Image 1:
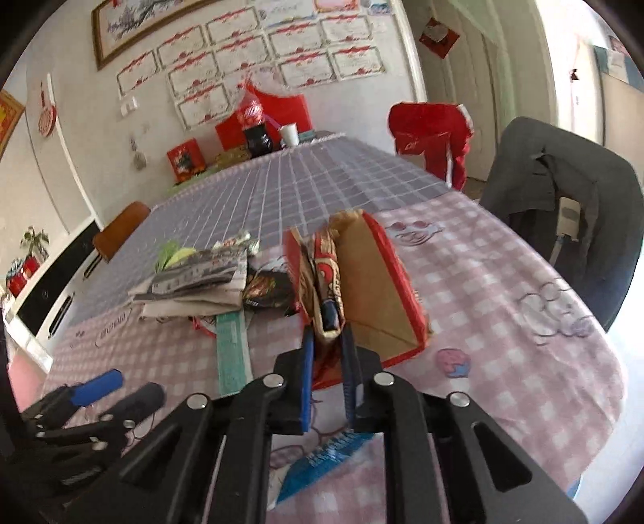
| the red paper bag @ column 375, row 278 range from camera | 5.3in. |
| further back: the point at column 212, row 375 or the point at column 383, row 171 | The point at column 383, row 171. |
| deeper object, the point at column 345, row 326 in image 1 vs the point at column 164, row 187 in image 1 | The point at column 164, row 187 in image 1. |
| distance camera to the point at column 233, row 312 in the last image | 8.6in. |
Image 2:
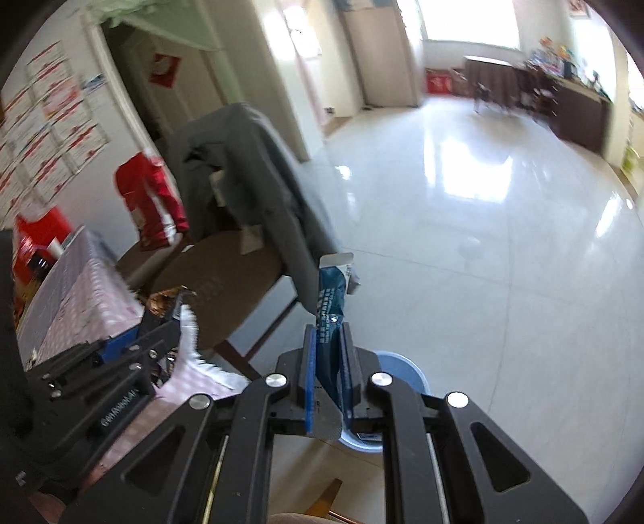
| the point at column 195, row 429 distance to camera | 2.0in. |
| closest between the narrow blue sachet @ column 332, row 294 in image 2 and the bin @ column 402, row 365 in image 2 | The narrow blue sachet. |
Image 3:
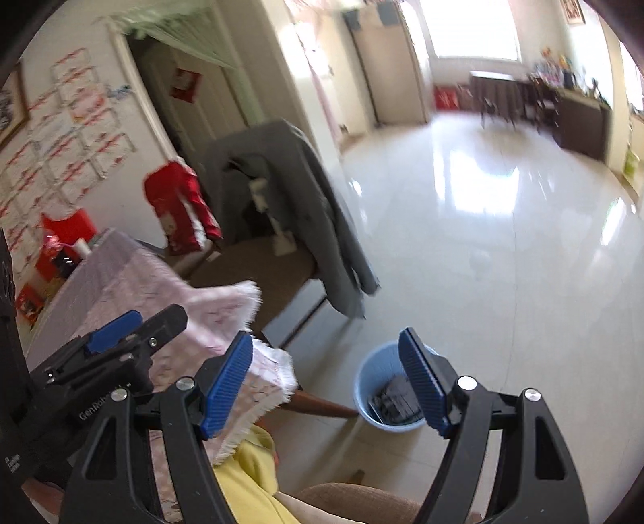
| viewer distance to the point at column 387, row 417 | 26.3in. |
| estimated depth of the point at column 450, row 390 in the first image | 5.0in. |
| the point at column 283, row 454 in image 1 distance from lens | 4.8in. |
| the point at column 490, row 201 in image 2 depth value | 45.1in. |
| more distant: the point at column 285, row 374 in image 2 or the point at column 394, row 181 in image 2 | The point at column 394, row 181 in image 2. |
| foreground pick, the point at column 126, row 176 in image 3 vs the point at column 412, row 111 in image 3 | The point at column 126, row 176 in image 3. |
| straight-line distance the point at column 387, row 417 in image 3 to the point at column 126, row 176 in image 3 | 70.8in. |
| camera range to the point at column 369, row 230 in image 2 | 48.4in. |
